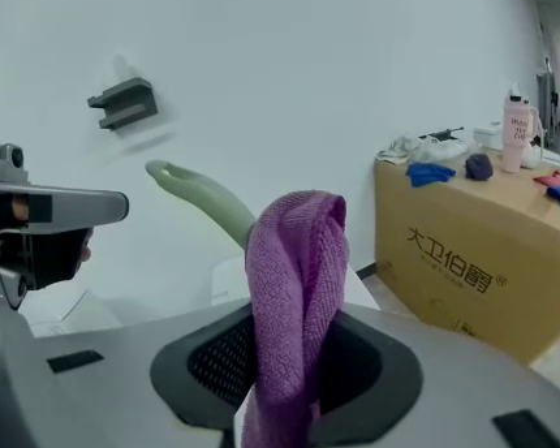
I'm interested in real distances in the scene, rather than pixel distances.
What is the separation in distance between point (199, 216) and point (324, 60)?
66.4 cm

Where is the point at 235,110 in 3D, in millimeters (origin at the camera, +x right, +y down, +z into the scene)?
(-137, -335, 521)

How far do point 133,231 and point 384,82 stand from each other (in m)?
1.054

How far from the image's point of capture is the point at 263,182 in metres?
0.642

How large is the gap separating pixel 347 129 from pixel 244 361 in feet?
2.373

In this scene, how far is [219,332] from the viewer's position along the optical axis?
71 mm

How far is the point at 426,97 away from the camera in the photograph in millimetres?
634

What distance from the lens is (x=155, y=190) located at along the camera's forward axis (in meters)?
0.556

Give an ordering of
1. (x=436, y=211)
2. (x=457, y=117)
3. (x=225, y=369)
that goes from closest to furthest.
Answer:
(x=225, y=369), (x=436, y=211), (x=457, y=117)

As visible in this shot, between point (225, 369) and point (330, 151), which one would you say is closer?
point (225, 369)

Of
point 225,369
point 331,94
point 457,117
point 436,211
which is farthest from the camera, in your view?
point 457,117

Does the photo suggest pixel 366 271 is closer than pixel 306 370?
No

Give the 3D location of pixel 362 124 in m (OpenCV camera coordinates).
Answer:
(0.304, -0.366, 0.633)

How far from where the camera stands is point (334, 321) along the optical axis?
8.0 cm

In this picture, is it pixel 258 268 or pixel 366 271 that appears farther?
pixel 366 271

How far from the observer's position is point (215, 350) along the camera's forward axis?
6.9 cm

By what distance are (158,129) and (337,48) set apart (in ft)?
2.071

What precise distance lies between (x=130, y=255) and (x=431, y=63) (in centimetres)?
147.1

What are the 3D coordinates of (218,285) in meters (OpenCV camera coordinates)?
(-0.181, 0.182, 0.557)

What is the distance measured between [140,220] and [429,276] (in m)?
1.013

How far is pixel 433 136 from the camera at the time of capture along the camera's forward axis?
67.6 cm

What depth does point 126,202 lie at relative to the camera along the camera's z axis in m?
0.139

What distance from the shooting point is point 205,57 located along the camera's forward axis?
0.431m
